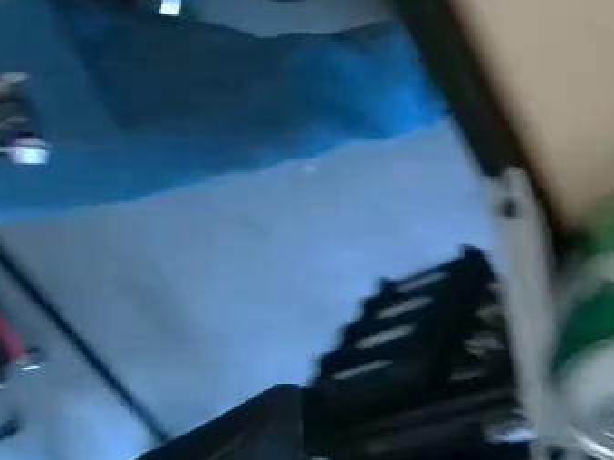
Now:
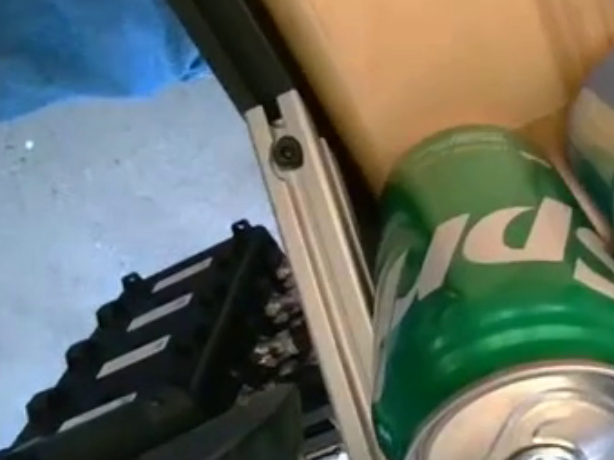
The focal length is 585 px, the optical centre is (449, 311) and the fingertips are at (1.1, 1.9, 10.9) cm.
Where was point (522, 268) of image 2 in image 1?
out of view
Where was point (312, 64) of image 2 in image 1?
[527, 142]
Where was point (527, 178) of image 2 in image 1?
out of view
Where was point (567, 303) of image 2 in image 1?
out of view
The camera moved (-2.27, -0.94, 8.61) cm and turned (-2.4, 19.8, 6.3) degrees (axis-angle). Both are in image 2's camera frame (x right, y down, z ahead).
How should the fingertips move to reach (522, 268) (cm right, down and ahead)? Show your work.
Match in image 1: out of view, so can't triangulate
Depth by eye ~ 13.3 cm
Right of the camera = (x - centre x) * depth / focal length = (522 - 449) * 13.3 / 585 = 1.7 cm
Down from the camera = (y - centre y) * depth / focal length = (268 - 311) * 13.3 / 585 = -1.0 cm
From the fingertips = (right, down, depth) - fingertips = (1.7, -1.0, 13.3) - (1.1, 1.9, 10.9) = (0.6, -2.9, 2.4) cm
Is that point where the fingertips would close? no
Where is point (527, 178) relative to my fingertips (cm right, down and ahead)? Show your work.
Match in image 1: out of view, so can't triangulate
Depth by eye ~ 16.7 cm
Right of the camera = (x - centre x) * depth / focal length = (527 - 449) * 16.7 / 585 = 2.2 cm
Down from the camera = (y - centre y) * depth / focal length = (178 - 311) * 16.7 / 585 = -3.8 cm
From the fingertips = (right, down, depth) - fingertips = (2.2, -3.8, 16.7) - (1.1, 1.9, 10.9) = (1.1, -5.7, 5.8) cm
Is that point where the fingertips would close? no
